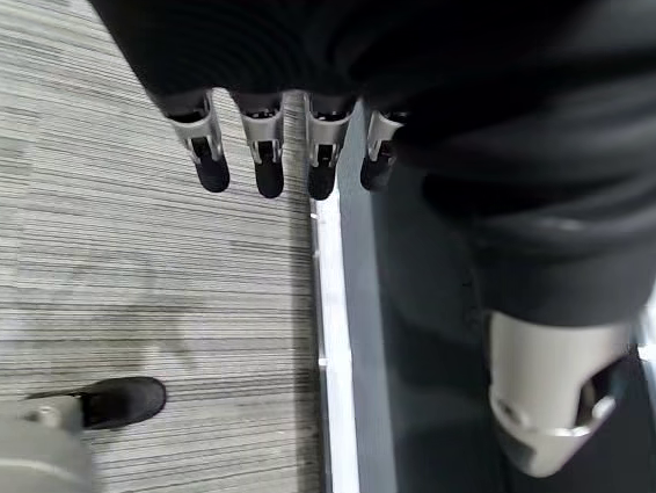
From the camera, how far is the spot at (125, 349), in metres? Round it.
Roughly 0.55 m from the viewpoint.
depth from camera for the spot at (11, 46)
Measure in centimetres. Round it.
The depth is 60 cm.
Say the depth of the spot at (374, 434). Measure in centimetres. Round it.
Maybe 53 cm.
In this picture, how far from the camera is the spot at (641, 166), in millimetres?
About 46 mm.
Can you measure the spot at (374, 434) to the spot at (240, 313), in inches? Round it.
About 12 in apart.
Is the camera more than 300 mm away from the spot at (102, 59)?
yep
